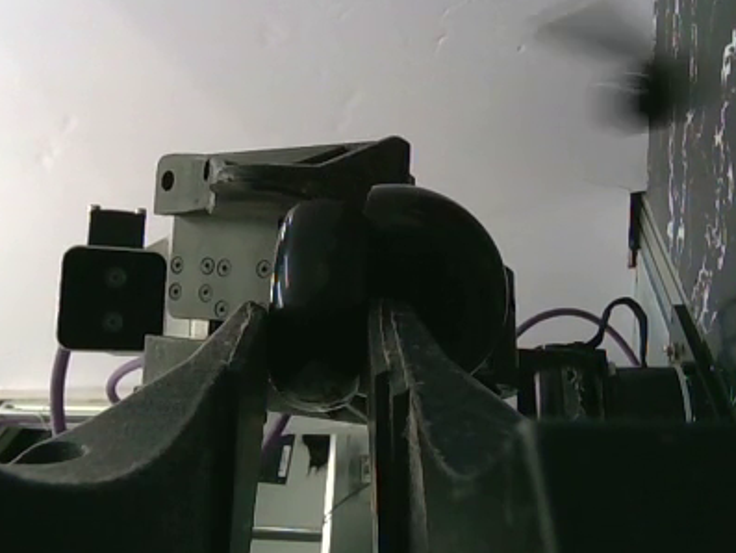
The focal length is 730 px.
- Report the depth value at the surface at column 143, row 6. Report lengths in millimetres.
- Approximately 771 millimetres
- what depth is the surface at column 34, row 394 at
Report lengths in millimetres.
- Approximately 1088 millimetres
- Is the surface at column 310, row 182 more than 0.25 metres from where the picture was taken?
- No
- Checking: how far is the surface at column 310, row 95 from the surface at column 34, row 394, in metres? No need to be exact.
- Approximately 0.64 metres
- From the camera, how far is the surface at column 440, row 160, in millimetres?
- Approximately 807 millimetres
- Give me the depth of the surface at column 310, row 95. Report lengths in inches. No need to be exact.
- Approximately 31 inches
